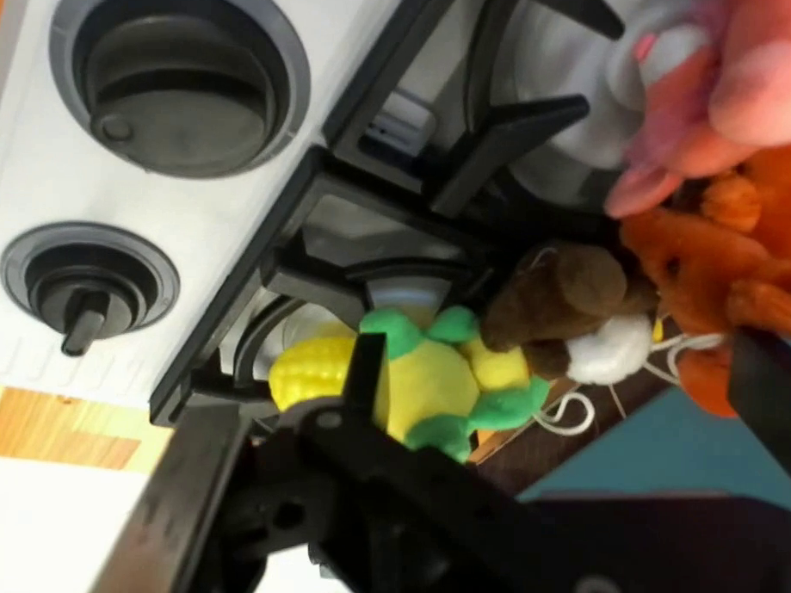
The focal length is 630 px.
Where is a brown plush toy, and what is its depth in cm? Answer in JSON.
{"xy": [571, 290], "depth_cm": 17.8}
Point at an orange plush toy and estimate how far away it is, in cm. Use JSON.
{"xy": [728, 258], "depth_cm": 15.4}
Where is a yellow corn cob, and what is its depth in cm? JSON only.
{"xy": [307, 374], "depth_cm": 21.3}
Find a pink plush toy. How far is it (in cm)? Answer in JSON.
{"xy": [755, 71], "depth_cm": 13.4}
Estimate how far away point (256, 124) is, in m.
0.150
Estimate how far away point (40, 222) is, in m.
0.178
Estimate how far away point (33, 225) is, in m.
0.178
